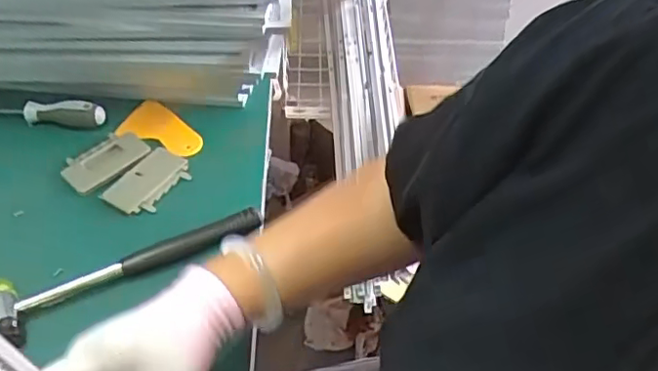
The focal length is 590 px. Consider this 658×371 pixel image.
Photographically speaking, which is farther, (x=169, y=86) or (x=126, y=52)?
(x=169, y=86)

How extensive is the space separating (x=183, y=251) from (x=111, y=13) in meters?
0.243

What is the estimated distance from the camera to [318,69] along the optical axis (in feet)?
3.608

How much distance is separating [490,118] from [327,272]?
224mm

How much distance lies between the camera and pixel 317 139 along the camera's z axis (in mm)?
1428

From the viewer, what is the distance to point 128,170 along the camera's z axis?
618mm

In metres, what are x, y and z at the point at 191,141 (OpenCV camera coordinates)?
(-0.153, -0.050, 0.662)

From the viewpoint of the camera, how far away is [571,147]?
27.0 cm

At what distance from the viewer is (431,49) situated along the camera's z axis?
1.565 metres

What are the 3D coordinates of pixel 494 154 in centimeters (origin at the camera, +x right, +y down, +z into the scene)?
(8.8, -1.6, 31.5)

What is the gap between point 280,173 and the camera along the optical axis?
48.74 inches

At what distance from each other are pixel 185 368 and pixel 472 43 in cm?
141.6

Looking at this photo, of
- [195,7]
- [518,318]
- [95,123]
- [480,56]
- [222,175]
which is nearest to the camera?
[518,318]

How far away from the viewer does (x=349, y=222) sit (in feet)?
1.585

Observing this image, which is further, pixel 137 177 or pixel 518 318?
pixel 137 177

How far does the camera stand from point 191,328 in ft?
1.311

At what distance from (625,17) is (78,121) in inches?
22.02

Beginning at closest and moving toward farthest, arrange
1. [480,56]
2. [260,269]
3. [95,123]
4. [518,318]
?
[518,318]
[260,269]
[95,123]
[480,56]

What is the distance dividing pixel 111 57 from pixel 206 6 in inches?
4.57

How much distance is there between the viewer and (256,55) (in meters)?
0.620

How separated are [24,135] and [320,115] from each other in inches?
19.52

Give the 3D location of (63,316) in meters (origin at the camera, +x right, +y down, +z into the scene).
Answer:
(-0.230, 0.114, 0.516)
